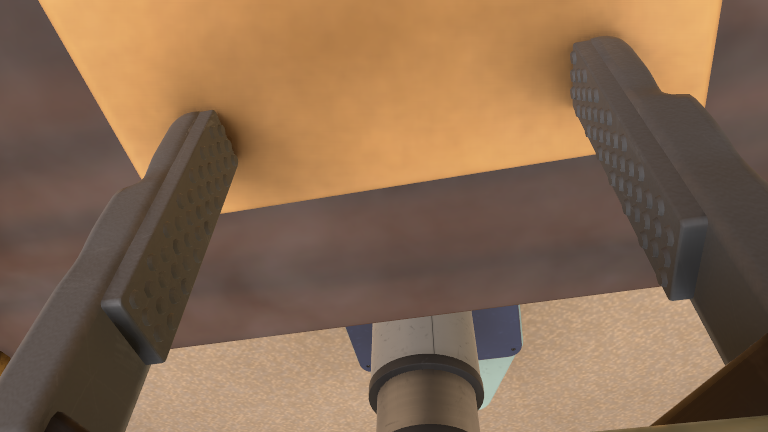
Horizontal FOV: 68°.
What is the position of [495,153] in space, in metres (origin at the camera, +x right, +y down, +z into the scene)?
(0.027, -0.015, 0.140)

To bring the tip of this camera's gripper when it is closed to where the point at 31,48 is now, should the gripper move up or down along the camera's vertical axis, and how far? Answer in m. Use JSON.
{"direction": "up", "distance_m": 0.026}

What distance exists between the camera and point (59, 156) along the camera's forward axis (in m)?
0.20

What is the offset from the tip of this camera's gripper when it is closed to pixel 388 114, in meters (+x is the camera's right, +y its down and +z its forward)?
(-0.001, 0.002, 0.001)

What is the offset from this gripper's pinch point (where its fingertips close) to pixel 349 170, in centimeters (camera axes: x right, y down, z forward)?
(-1.1, 1.4, 1.1)

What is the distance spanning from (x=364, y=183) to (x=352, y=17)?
4.2 cm

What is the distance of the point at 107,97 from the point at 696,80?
13.3cm

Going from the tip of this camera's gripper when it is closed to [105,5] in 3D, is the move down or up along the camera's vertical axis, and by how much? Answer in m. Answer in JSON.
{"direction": "up", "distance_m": 0.018}

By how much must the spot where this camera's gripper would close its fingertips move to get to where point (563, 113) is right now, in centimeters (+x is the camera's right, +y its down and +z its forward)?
(3.9, 0.2, 0.0)

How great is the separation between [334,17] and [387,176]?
0.137 feet

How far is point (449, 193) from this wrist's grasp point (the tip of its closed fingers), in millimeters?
82

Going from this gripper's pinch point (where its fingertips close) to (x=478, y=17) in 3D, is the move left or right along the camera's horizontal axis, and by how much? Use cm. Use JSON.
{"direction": "right", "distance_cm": 1.8}

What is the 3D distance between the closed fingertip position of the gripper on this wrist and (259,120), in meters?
0.03

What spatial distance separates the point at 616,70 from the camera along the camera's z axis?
108 millimetres

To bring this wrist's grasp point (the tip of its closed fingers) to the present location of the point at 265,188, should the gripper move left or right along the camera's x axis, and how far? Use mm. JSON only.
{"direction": "left", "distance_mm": 32}

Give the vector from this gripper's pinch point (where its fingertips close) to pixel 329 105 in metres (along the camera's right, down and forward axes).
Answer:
(-0.015, 0.000, 0.000)

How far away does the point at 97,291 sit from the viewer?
8.8cm

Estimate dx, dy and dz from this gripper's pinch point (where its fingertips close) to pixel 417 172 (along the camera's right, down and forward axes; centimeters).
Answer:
(0.6, 1.4, 1.1)

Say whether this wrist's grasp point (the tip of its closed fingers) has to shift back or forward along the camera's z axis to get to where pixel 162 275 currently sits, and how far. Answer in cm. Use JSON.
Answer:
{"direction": "back", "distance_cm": 3.4}

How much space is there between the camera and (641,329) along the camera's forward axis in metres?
1.45
